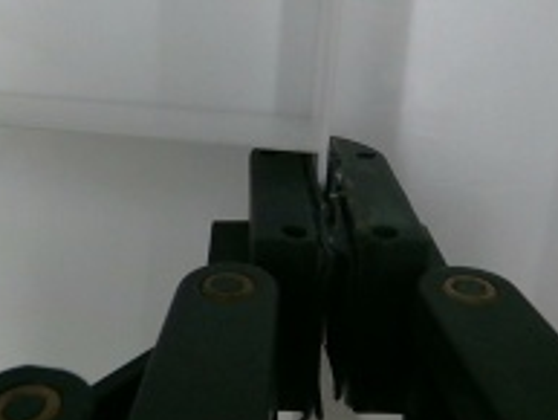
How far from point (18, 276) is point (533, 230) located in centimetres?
13.4

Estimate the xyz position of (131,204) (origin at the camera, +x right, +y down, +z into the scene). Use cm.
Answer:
(-3.8, -0.2, 16.1)

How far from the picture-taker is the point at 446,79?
14.9cm

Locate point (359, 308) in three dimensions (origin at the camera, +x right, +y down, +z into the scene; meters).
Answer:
(0.010, 0.012, 0.082)

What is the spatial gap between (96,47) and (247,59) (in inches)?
1.51

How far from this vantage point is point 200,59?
15.3 cm

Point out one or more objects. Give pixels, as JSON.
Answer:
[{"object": "thin white divider", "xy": [82, 114]}]

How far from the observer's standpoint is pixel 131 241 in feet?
0.538

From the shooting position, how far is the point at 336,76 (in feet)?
0.486

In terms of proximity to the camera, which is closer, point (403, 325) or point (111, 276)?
point (403, 325)

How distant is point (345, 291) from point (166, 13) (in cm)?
9.6

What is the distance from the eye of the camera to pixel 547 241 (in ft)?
0.516

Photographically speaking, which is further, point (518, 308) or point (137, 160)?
point (137, 160)

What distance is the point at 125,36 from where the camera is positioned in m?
0.153

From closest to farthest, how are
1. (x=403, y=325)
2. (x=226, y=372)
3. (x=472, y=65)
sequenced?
(x=226, y=372) < (x=403, y=325) < (x=472, y=65)

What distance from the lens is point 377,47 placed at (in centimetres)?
14.8

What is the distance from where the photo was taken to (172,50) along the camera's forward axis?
6.02 inches

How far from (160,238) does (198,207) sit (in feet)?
0.046
